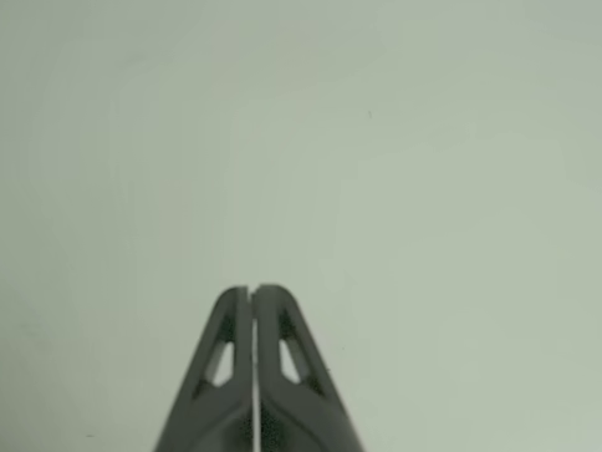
Input: If you stretched a string from pixel (x=41, y=102) straight to pixel (x=499, y=334), how long would it be in cm? Digits only.
Output: 62.4
Input: What's the distance from my viewpoint to pixel (x=499, y=334) in cm? Digits only.
Output: 81.0
Input: Depth to pixel (x=120, y=21), please. In cm, please. Digits only.
Output: 58.3
Input: Which is the more faraway one, pixel (x=489, y=56) or pixel (x=597, y=371)?
Output: pixel (x=597, y=371)
Input: Quick one: depth of pixel (x=41, y=102) in cm? Digits only.
Output: 61.7
Input: is the camera less than 150 cm away from pixel (x=306, y=112)
Output: Yes
Input: How far from pixel (x=597, y=371) is pixel (x=306, y=112) in cm? Digits only.
Output: 54.7
Input: What distance separates pixel (x=519, y=132) from the camera in cm? Digits only.
Output: 67.1
